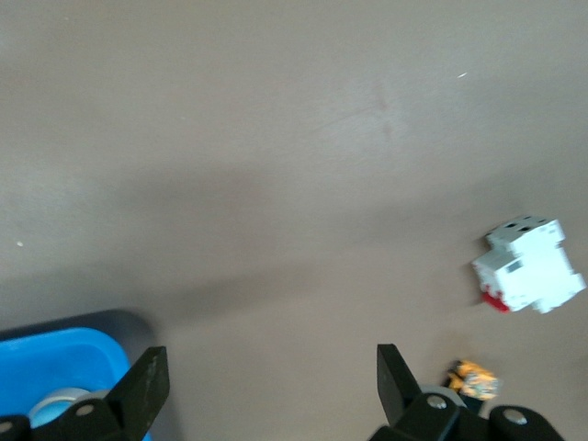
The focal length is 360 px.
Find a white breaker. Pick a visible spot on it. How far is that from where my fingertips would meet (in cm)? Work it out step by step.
Where the fingertips would meet: pixel (272, 351), depth ≈ 16.4 cm
White breaker: pixel (528, 266), depth ≈ 30.3 cm
Ahead = object depth - fingertip depth = 30.3 - 16.4 = 13.9 cm
Right of the fingertips ≈ 21.1 cm
Down from the fingertips ≈ -2.1 cm
Straight-line distance = √(ahead² + right² + down²) = √(13.9² + 21.1² + (-2.1)²) = 25.4 cm
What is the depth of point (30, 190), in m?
0.293
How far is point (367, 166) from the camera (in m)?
0.312
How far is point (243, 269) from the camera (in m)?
0.319
